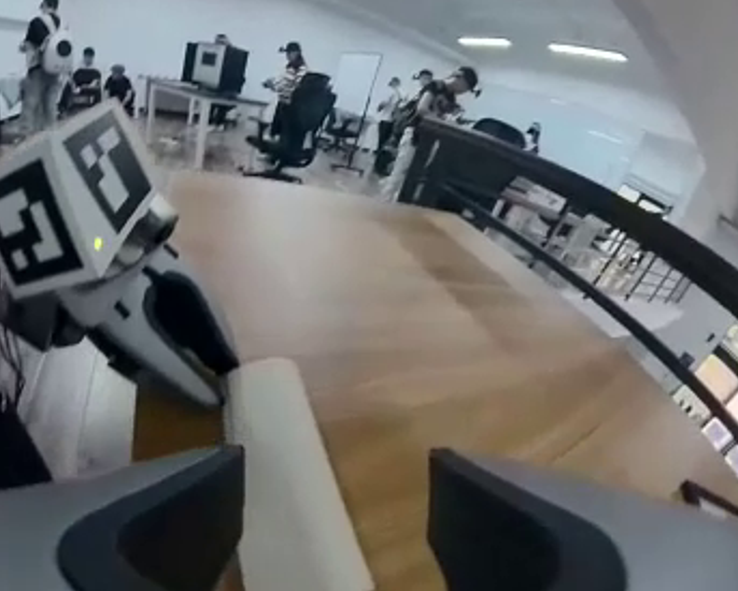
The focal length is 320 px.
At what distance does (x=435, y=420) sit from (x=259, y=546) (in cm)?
18.4

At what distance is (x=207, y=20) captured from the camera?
368.5 centimetres

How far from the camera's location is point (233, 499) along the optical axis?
8.3cm

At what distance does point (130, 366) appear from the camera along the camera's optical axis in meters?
0.156

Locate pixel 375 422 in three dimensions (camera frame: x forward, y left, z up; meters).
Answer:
(0.255, -0.007, -0.103)

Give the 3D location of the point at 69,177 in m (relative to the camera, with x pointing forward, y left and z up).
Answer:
(0.097, 0.123, 0.050)

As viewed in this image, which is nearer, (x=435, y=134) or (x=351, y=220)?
(x=351, y=220)

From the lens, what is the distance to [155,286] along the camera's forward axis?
0.191 m

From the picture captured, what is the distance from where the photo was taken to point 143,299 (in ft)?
0.543

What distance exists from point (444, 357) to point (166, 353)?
0.284 meters

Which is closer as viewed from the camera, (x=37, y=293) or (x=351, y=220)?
(x=37, y=293)

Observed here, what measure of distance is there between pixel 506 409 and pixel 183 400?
11.92 inches

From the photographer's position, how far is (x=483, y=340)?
0.422 metres

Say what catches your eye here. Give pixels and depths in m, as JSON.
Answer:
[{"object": "case", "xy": [293, 493], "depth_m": 0.164}]

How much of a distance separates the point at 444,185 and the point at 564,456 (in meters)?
1.165

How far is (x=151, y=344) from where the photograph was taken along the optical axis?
0.527ft

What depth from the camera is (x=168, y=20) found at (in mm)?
3427

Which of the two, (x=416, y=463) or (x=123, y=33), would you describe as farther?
(x=123, y=33)
